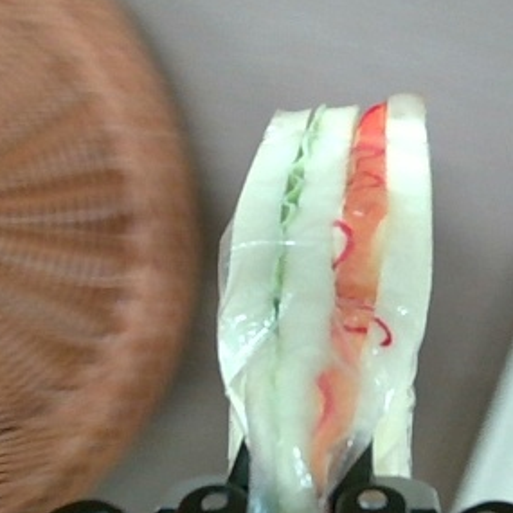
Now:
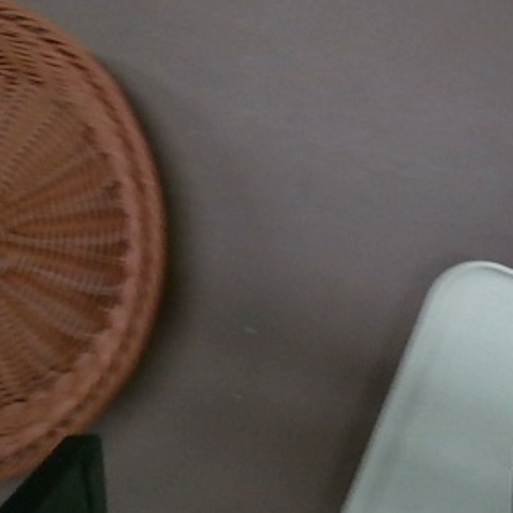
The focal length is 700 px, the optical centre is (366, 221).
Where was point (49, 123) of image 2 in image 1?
[8, 54]
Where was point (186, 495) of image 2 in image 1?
out of view
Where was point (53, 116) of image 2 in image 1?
[12, 43]
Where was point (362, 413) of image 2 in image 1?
[461, 419]
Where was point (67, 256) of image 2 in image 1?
[52, 238]
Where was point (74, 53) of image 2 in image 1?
out of view
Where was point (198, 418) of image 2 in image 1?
hidden
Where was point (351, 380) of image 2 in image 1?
[445, 379]
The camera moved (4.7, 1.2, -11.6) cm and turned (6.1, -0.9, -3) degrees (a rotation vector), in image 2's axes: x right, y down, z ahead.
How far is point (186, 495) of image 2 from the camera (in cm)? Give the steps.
Same point in image 1: out of view, so can't triangulate
Depth by eye ~ 44.2 cm
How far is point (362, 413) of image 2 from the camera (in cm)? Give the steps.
Same point in image 1: (461, 419)
Lens distortion: small
Without the rotation = (461, 419) rotated by (-6.1, 0.9, 3) degrees = (463, 508)
Parallax in x = 463 - 362 = 101 px
Pixels from centre = 463 - 366 = 97 px
Depth = (focal length * move right - pixels from centre * move ahead) / parallax = (700 * 4.7 - 97 * (-11.6)) / 101 = (3290 - (-1125.2)) / 101 = 4415.2 / 101 = 43.7 cm
